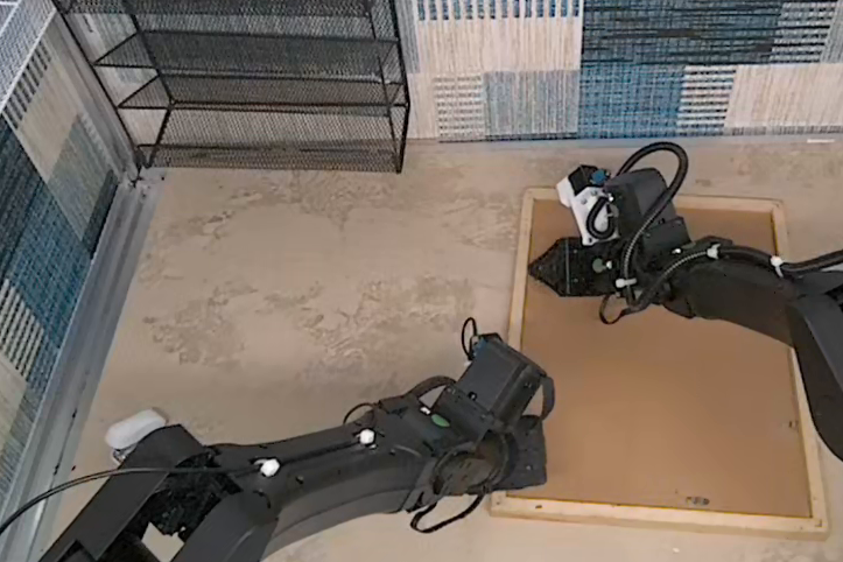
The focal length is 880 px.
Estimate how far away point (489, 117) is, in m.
1.24
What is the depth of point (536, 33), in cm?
114.1
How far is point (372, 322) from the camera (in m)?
1.06
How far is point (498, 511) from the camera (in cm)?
89.2
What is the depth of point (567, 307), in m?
0.99
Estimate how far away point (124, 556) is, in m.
0.48
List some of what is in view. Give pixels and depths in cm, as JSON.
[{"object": "black wire mesh shelf", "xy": [219, 36], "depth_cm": 112.4}]
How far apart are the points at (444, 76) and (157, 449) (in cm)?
78.1
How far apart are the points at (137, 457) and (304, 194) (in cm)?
72.3
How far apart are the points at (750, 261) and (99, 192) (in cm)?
89.2
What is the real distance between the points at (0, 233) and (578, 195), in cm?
64.0
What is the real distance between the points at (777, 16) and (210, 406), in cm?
83.5
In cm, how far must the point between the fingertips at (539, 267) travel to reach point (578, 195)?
11.6
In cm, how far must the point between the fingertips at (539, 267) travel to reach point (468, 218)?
13.6
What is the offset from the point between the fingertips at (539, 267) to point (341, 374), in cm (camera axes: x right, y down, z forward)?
-22.8, 12.0, -6.4
